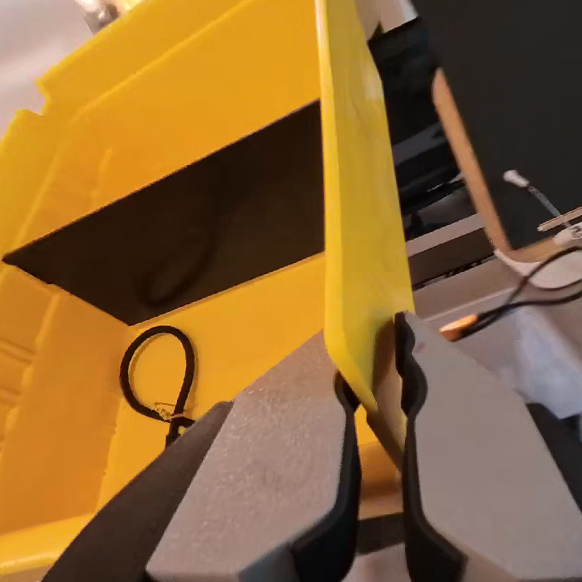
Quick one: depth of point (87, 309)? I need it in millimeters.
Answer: It's 290 millimeters away.
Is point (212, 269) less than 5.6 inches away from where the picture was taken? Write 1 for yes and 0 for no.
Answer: 0
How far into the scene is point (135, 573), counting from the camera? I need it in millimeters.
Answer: Point (135, 573) sits about 65 millimeters away.
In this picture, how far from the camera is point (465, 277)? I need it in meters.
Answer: Point (465, 277) sits about 0.639 meters away.
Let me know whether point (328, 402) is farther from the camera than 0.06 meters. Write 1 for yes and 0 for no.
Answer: 1
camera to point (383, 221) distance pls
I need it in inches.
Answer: Depth: 6.5 inches.
